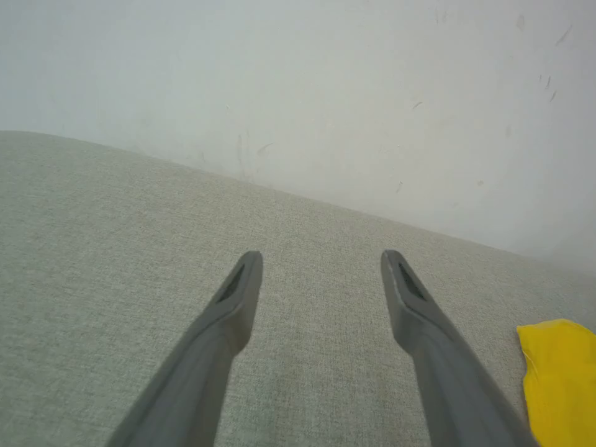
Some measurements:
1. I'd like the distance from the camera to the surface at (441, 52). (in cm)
37.9 cm
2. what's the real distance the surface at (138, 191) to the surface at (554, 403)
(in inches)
14.2 in
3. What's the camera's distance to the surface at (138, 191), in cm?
29.6 cm
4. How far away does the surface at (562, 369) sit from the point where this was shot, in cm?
19.2 cm
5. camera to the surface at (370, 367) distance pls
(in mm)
183 mm
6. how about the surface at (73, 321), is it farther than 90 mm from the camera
yes
